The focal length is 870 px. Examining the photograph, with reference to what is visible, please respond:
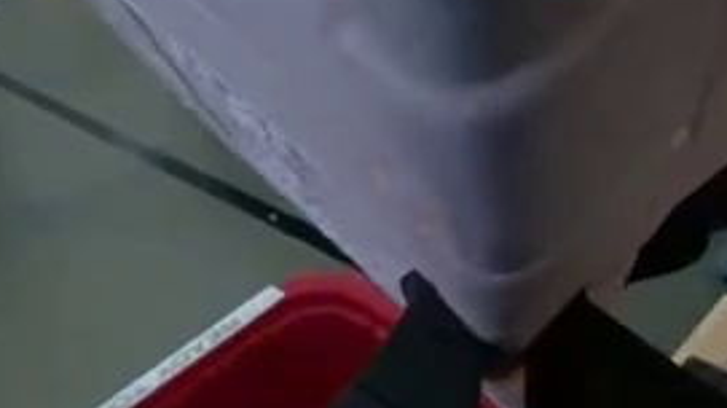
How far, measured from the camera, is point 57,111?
3.384 metres

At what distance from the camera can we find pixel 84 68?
370.4cm

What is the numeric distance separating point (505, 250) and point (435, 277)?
12 mm

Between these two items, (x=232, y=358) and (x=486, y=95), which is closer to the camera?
(x=486, y=95)

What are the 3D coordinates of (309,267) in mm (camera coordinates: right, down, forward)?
(-140, 167, 2357)

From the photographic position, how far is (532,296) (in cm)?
8.5

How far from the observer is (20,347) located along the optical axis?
7.367 feet

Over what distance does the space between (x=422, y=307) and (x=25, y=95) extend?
373.4cm

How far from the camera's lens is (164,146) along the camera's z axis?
119.81 inches

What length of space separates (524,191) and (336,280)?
415mm

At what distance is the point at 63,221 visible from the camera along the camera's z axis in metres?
2.723

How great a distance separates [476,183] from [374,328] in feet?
1.308

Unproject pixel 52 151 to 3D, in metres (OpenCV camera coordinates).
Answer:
(-1.084, -0.186, 3.106)

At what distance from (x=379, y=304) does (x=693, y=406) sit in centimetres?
40.2

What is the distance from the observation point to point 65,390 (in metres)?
2.090

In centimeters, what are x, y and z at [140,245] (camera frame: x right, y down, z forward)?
(-63.7, 11.8, 255.6)

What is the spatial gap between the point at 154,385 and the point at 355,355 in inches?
4.28

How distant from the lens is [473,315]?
0.086 meters

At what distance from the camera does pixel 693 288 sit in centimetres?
200.8
